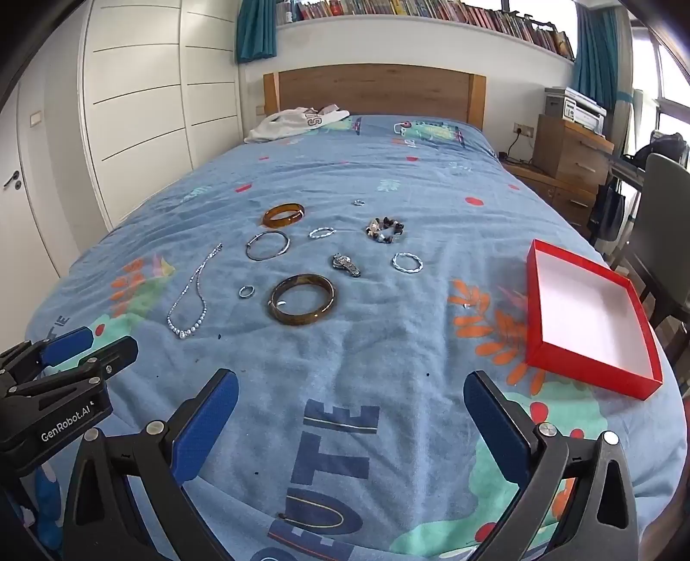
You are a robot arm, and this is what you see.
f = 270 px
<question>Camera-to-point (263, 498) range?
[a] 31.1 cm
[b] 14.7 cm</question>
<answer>b</answer>
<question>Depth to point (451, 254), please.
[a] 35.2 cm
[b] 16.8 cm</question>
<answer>a</answer>
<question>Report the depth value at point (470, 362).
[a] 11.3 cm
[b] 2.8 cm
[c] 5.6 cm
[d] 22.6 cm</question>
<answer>d</answer>
